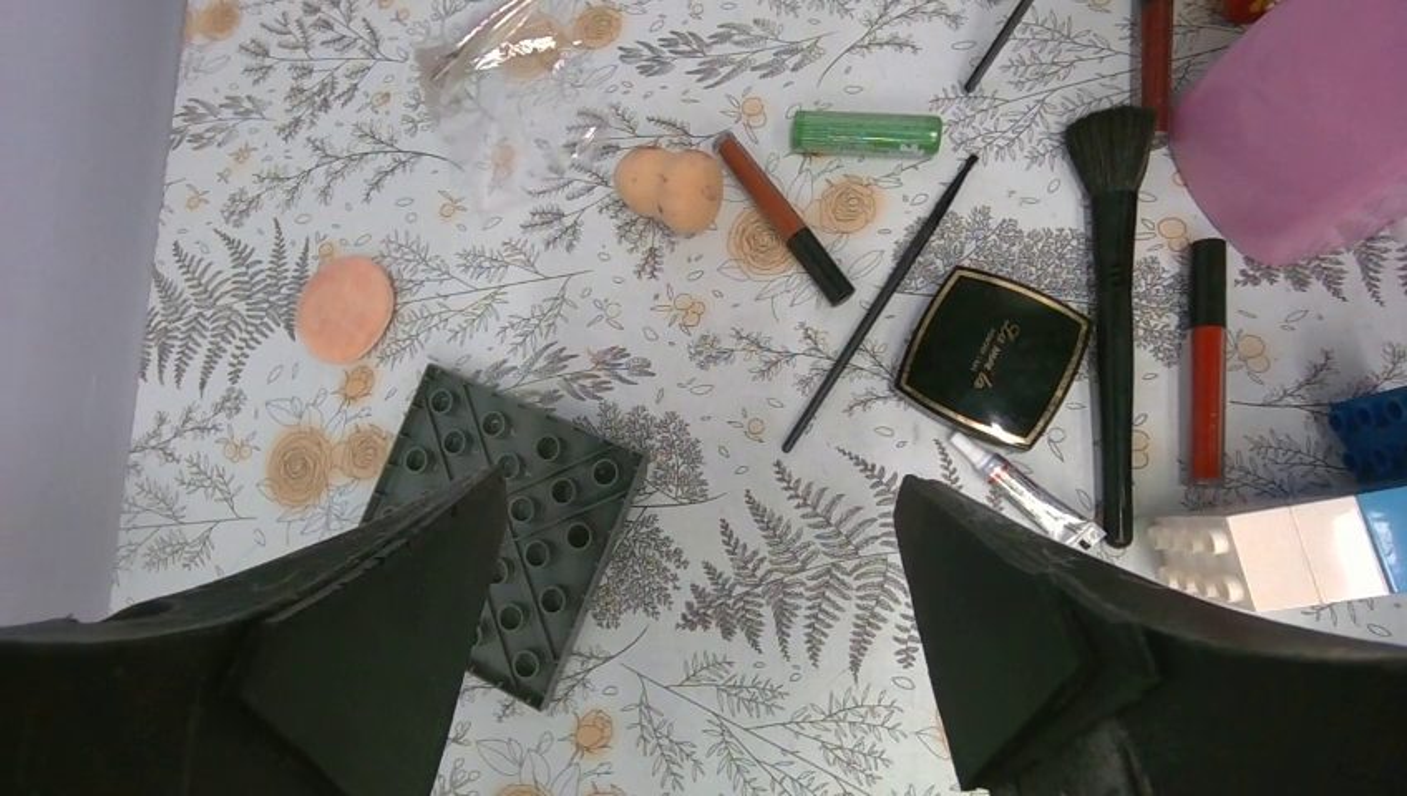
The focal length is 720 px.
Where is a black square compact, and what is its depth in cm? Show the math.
Pixel: (999, 340)
Endpoints: (920, 320), (1066, 393)
Size in the image = √((1066 − 920)² + (393 − 320)²) = 163 px
Physical size ≈ 6.6 cm
Distance from the camera = focal length × physical size / size in the image = 720 × 6.6 / 163 = 29.2 cm
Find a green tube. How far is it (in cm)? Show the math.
Pixel: (828, 131)
Endpoints: (792, 131), (939, 135)
Size in the image = √((939 − 792)² + (135 − 131)²) = 147 px
Physical size ≈ 6.8 cm
Distance from the camera = focal length × physical size / size in the image = 720 × 6.8 / 147 = 33.3 cm
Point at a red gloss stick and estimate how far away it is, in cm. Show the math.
Pixel: (1208, 249)
Endpoints: (1207, 239), (1207, 483)
Size in the image = 483 − 239 = 244 px
Physical size ≈ 10.2 cm
Distance from the camera = focal length × physical size / size in the image = 720 × 10.2 / 244 = 30.1 cm
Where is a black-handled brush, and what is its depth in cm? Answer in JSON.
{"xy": [1110, 136], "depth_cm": 30.8}
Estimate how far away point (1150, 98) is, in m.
0.311
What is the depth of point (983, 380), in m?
0.299
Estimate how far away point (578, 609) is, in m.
0.327
